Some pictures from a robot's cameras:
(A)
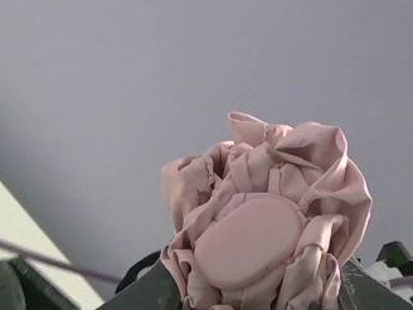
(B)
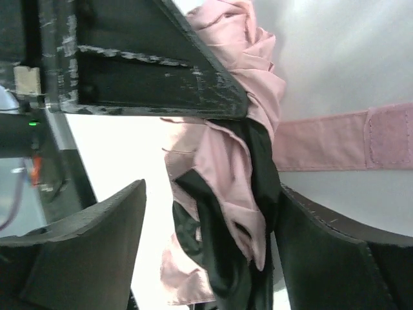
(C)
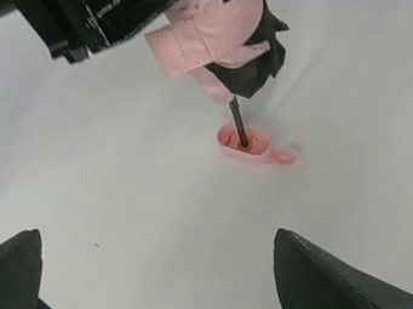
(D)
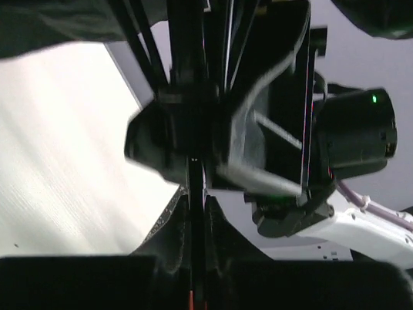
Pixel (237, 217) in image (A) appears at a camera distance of 4.4 inches.
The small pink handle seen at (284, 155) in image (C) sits 18.2 inches from the camera.
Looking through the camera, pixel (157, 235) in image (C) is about 18.2 inches away.
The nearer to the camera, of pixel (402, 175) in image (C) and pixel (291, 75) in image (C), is pixel (402, 175) in image (C).
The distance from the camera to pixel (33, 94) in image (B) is 3.6 inches.
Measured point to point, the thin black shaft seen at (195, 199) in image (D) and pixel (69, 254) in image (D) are 14.8 inches apart.
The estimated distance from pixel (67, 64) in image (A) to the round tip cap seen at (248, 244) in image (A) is 30.4 inches.
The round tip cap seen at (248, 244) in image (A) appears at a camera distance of 4.2 inches.
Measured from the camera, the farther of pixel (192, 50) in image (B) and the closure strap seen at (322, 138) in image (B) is the closure strap seen at (322, 138) in image (B).
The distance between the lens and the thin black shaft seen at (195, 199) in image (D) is 4.7 inches.
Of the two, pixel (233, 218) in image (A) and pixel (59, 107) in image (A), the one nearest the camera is pixel (233, 218) in image (A).
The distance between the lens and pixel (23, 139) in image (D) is 16.2 inches.
